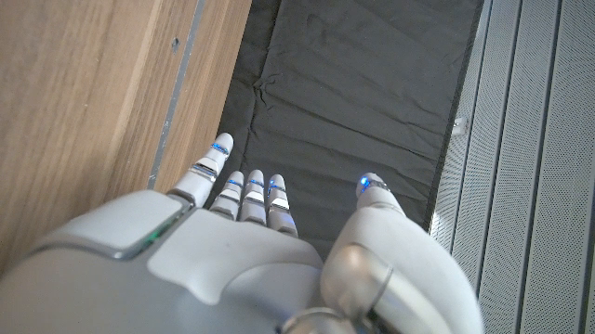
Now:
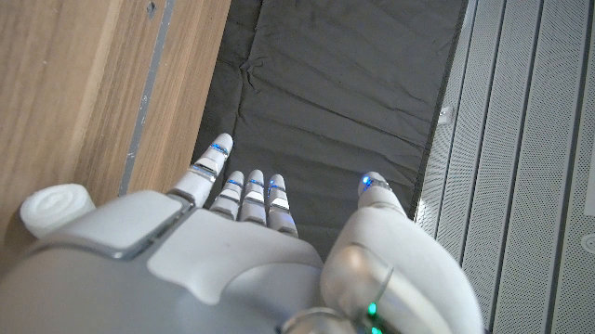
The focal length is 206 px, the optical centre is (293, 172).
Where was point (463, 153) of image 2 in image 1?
[479, 165]
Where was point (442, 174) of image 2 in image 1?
[456, 187]
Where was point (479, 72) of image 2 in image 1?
[494, 83]
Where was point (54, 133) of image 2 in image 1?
[89, 165]
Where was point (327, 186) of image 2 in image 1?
[338, 199]
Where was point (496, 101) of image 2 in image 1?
[513, 112]
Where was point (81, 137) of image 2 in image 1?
[111, 166]
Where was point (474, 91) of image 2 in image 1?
[489, 102]
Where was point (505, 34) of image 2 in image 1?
[520, 45]
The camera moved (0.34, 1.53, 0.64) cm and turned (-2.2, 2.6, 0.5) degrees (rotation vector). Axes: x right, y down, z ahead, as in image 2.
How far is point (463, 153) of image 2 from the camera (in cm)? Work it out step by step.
Match in image 1: (479, 165)
Lens distortion: small
Without the rotation = (479, 165) rotated by (2.2, -2.6, -0.5) degrees = (463, 156)
Parallax in y = 156 - 153 = 3 px, too small to triangulate
Depth by eye ≈ 138.4 cm
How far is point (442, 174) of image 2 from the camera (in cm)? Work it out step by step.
Match in image 1: (456, 187)
Lens distortion: small
Without the rotation = (456, 187) rotated by (2.2, -2.6, -0.5) degrees = (441, 177)
Parallax in y = 177 - 174 = 3 px, too small to triangulate
Depth by eye ≈ 149.5 cm
